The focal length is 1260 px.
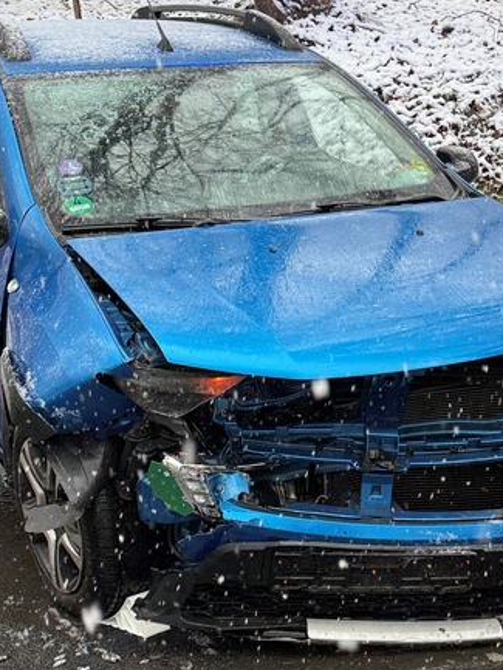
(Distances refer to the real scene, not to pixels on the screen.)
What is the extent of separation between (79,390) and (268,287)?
2.26 feet

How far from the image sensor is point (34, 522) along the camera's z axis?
4196 millimetres

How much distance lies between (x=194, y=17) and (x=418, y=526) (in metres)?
4.03

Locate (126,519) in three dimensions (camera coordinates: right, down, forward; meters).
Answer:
(-0.40, 0.59, 4.04)

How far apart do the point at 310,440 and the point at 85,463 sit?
715 millimetres

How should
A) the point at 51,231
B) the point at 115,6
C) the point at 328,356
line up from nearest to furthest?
the point at 328,356 → the point at 51,231 → the point at 115,6

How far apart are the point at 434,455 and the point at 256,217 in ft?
4.20

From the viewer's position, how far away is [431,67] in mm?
12624

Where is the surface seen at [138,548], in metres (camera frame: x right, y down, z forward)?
(-0.37, 0.69, 4.09)

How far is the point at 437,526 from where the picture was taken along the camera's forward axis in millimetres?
3846

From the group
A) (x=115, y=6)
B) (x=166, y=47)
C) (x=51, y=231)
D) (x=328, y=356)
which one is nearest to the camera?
(x=328, y=356)

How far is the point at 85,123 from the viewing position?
5021 millimetres

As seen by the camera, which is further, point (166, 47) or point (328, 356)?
point (166, 47)

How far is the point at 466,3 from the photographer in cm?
1550

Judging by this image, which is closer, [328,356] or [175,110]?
[328,356]

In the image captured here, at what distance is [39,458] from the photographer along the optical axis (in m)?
4.41

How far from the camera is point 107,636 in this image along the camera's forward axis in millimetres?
4297

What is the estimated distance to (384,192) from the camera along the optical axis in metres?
5.04

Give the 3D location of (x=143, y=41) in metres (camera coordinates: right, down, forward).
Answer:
(-0.48, -1.31, 5.70)

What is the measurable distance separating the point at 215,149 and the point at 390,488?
70.1 inches

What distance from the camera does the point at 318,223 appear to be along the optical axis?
4645mm

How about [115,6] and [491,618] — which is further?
[115,6]

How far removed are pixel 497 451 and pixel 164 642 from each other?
4.21 feet
